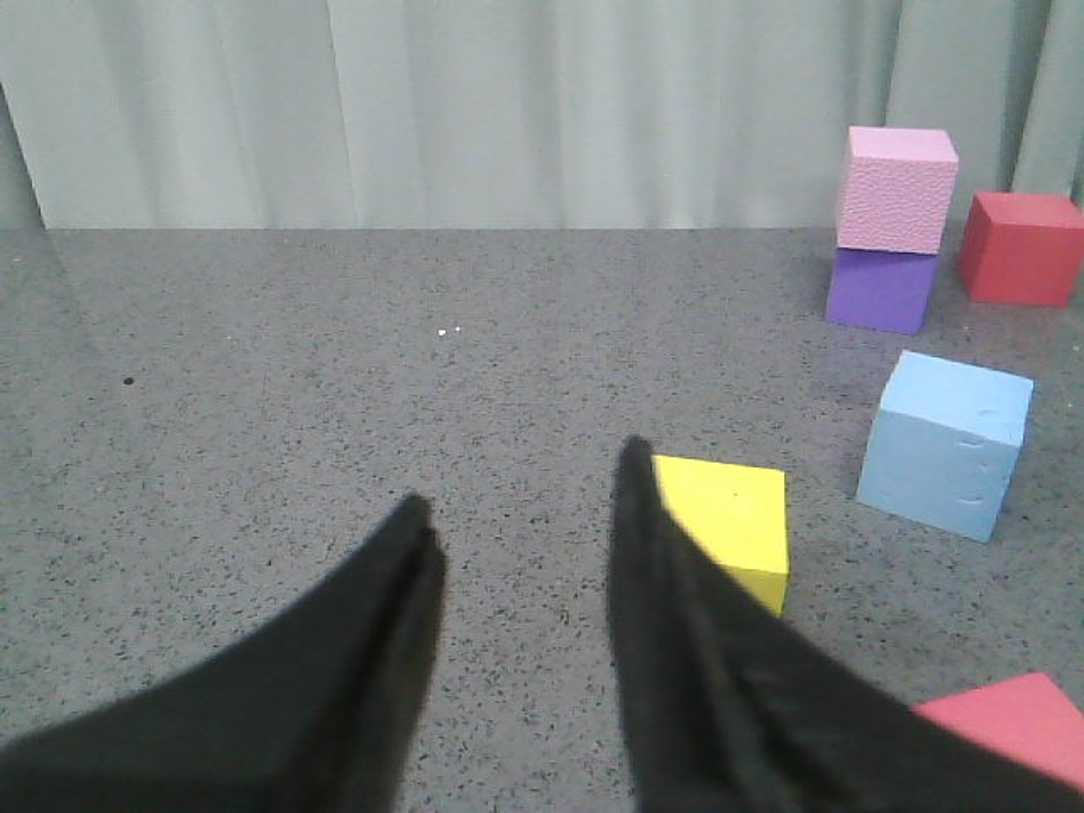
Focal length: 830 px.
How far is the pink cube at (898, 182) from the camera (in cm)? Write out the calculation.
True span ≈ 7.9 cm
Edges: (893, 251), (902, 129)
Span in the image = √((902 - 893)² + (251 - 129)²) = 122 px
Distance = focal length · true span / span in the image = 830 · 7.9 / 122 = 53.7 cm
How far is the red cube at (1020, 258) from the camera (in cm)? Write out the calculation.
True span ≈ 7.7 cm
Edges: (1017, 301), (1025, 193)
Span in the image = √((1025 - 1017)² + (301 - 193)²) = 108 px
Distance = focal length · true span / span in the image = 830 · 7.7 / 108 = 59.2 cm
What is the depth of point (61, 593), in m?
0.389
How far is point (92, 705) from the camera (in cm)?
33.5
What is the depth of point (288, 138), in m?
0.708
